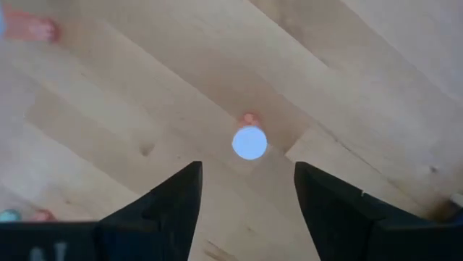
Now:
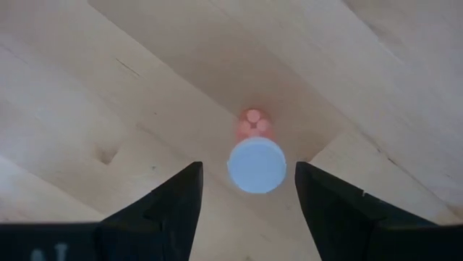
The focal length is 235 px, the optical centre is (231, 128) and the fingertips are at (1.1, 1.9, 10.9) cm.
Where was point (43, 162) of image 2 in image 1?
[99, 155]
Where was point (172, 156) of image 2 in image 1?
[192, 148]
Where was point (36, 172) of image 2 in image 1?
[93, 162]
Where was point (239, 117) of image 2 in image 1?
[238, 120]
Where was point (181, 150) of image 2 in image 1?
[198, 144]
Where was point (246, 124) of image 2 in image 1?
[243, 122]
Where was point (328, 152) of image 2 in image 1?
[301, 142]
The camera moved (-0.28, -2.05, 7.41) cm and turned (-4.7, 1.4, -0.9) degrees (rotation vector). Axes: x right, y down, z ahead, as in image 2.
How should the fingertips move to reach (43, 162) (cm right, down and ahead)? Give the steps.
In image 1: (99, 155)
Lens distortion: small
With the camera's turn undone = (99, 155) rotated by (4.7, -1.4, 0.9) degrees = (92, 134)
Shift in x = 92 − 43 = 49 px
Pixels from centre = 92 − 231 = -139 px
Depth = (focal length × move right − pixels from centre × move ahead) ÷ shift = (235 × (-0.28) − (-139) × 7.41) ÷ 49 = (-65.8 − (-1029.99)) ÷ 49 = 964.19 ÷ 49 = 19.7 cm
Right of the camera ≈ -16.1 cm
Down from the camera ≈ 2.9 cm
Offset = (right, down, depth) − fingertips = (-16.1, 2.9, 19.7) − (1.1, 1.9, 10.9) = (-17.2, 1.0, 8.8) cm
Between the fingers? no
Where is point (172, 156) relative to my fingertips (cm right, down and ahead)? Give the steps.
In image 1: (192, 148)
Lens distortion: small
With the camera's turn undone = (192, 148) rotated by (4.7, -1.4, 0.9) degrees = (186, 128)
Shift in y = 128 − 156 = -28 px
Pixels from centre = 128 − 128 = 0 px
Depth = (focal length × move down − pixels from centre × move ahead) ÷ shift = (235 × (-2.05) − 0 × 7.41) ÷ (-28) = (-481.75 − 0) ÷ (-28) = -481.75 ÷ (-28) = 17.2 cm
Right of the camera = (x − centre x) × depth ÷ focal length = (172 − 231) × 17.2 ÷ 235 = -4.3 cm
Down from the camera = (y − centre y) × depth ÷ focal length = (156 − 128) × 17.2 ÷ 235 = 2.0 cm
Offset = (right, down, depth) − fingertips = (-4.3, 2.0, 17.2) − (1.1, 1.9, 10.9) = (-5.4, 0.1, 6.3) cm
Between the fingers? no
